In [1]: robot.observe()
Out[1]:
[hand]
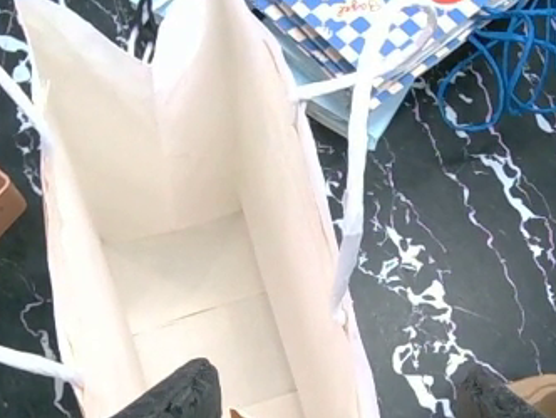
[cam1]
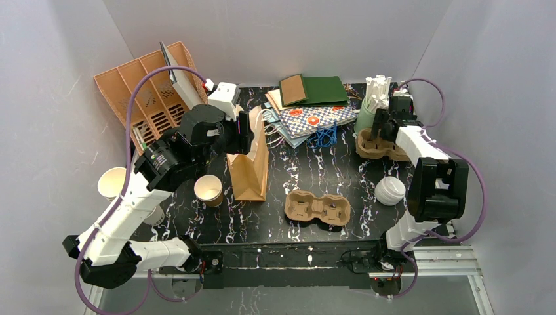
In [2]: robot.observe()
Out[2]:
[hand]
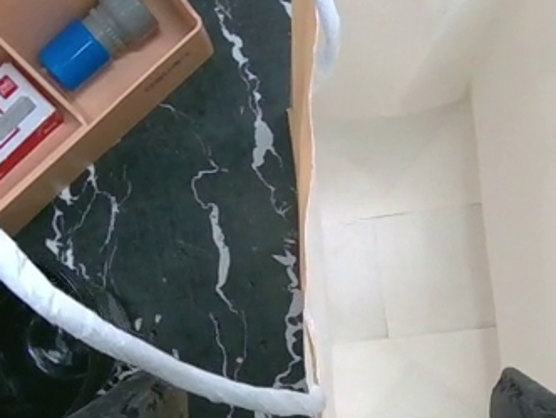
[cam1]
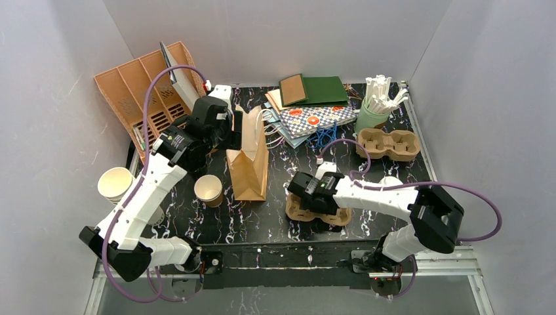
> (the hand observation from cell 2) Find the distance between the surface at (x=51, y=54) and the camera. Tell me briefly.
0.423 m.
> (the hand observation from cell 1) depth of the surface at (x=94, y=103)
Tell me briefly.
That's 0.299 m.
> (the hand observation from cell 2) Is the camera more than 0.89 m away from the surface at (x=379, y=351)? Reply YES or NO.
NO
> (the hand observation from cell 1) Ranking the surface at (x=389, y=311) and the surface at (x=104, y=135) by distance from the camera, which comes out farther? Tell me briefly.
My answer is the surface at (x=389, y=311).
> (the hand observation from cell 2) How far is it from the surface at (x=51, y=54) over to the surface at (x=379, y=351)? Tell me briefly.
roughly 0.247 m
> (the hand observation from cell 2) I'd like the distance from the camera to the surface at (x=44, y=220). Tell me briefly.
About 0.440 m from the camera.
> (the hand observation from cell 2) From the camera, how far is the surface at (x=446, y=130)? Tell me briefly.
Close to 0.428 m.
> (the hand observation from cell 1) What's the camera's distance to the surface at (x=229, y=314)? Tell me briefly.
0.501 m from the camera.
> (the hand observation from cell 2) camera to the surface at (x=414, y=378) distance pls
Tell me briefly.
Roughly 0.410 m.
